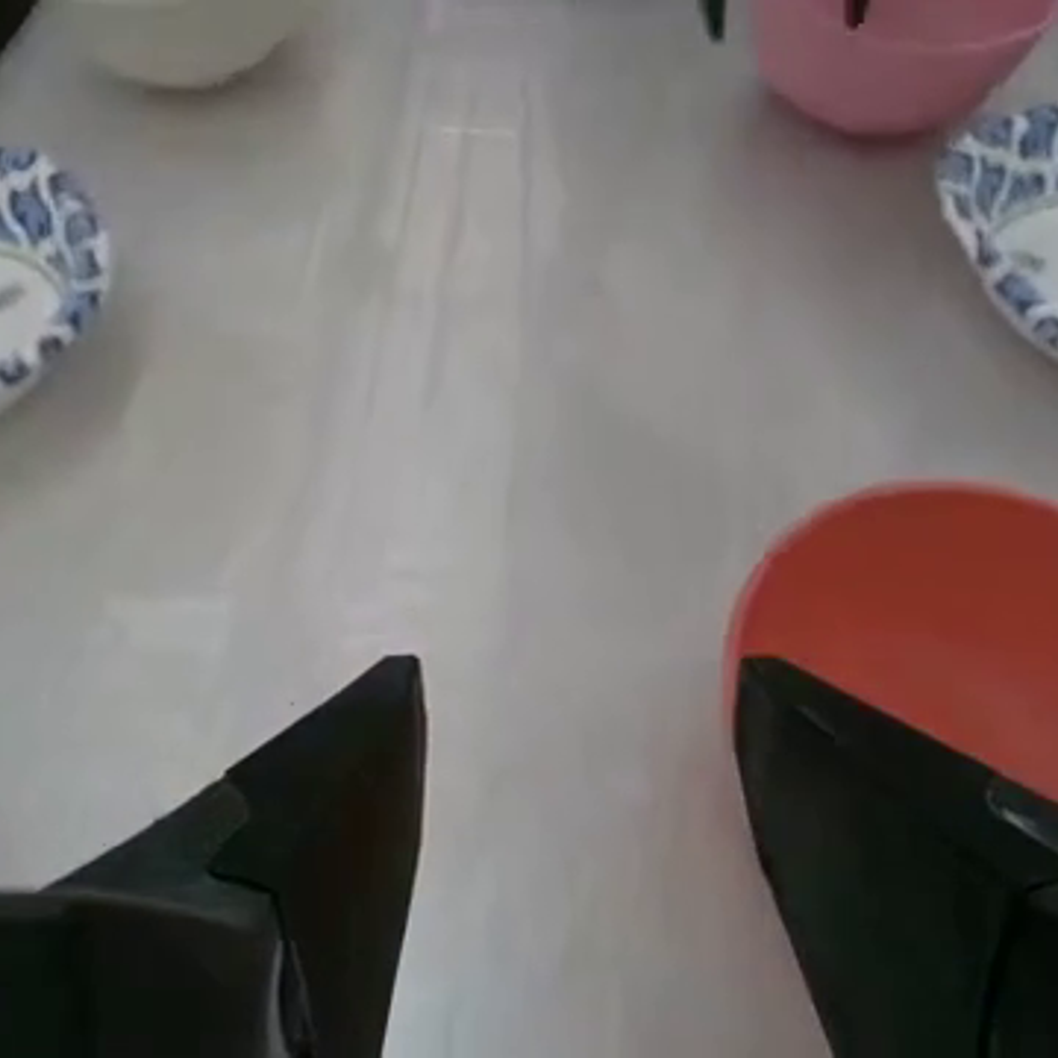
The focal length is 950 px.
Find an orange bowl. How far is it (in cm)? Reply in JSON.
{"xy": [947, 598], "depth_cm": 31.6}
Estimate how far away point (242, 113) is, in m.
0.523
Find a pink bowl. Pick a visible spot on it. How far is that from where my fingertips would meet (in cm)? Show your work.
Where the fingertips would meet: pixel (579, 703), depth ≈ 11.0 cm
Pink bowl: pixel (889, 77), depth ≈ 45.8 cm
Ahead = object depth - fingertip depth = 45.8 - 11.0 = 34.8 cm
Right of the fingertips ≈ 18.3 cm
Down from the fingertips ≈ -24.2 cm
Distance = √(ahead² + right² + down²) = √(34.8² + 18.3² + (-24.2)²) = 46.2 cm
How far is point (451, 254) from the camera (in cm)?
46.0
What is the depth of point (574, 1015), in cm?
28.0
